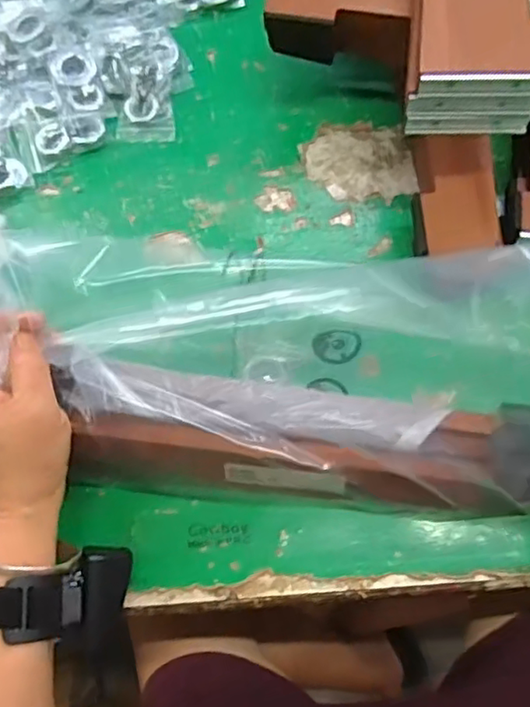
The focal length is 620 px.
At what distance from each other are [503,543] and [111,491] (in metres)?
0.27

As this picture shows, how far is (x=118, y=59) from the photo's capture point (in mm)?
571

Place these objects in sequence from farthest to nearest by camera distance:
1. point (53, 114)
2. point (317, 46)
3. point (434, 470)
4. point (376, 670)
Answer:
point (376, 670) > point (53, 114) > point (317, 46) > point (434, 470)

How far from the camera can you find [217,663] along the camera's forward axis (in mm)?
595

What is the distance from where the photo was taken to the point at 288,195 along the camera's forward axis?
531 mm

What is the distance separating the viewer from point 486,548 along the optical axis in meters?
0.41

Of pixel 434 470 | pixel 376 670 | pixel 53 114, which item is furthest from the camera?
pixel 376 670

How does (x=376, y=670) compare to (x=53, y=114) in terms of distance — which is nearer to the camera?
(x=53, y=114)

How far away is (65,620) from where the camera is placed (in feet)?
1.18

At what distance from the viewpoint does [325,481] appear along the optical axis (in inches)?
16.04

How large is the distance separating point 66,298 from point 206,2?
0.36 metres

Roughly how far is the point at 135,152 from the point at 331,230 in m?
0.18

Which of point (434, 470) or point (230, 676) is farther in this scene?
point (230, 676)

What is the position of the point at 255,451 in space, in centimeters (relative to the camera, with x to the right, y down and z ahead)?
(-0.5, 6.4, 38.5)

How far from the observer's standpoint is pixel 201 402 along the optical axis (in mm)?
394

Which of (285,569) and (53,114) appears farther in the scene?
(53,114)

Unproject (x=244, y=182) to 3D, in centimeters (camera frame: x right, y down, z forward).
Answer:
(-1.5, -13.6, 54.0)

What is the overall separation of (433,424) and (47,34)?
1.586ft

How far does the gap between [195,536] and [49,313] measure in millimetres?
174

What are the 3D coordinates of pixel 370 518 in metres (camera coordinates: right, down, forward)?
(0.075, 0.118, 0.423)

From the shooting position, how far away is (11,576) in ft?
1.11

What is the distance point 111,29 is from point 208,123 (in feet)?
0.40

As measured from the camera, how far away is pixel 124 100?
57.1 cm
